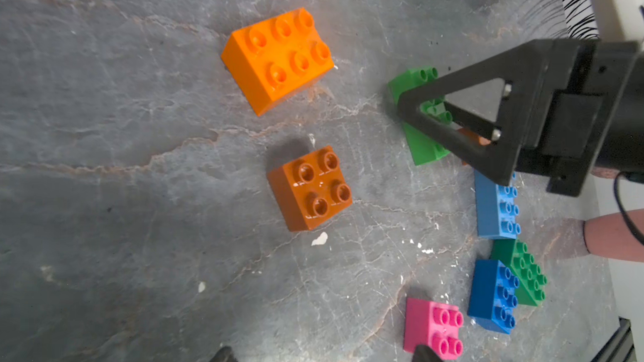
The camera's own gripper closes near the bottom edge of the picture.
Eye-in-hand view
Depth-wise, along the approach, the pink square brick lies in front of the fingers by 0.057 m.
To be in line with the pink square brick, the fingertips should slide 0.067 m right.
